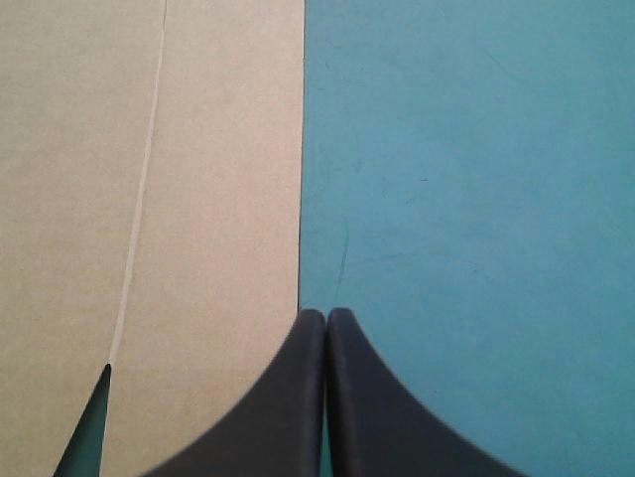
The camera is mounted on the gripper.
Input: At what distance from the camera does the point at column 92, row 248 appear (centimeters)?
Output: It's roughly 29.1 centimeters from the lens.
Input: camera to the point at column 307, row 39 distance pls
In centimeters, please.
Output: That's 34.9 centimeters.
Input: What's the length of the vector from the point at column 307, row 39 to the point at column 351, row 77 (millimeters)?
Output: Around 45 millimeters.
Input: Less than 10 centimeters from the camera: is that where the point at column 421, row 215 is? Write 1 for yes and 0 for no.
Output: 0
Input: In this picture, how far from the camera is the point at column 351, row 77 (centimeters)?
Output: About 33.7 centimeters.
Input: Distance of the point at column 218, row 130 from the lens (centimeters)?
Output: 32.2 centimeters from the camera.
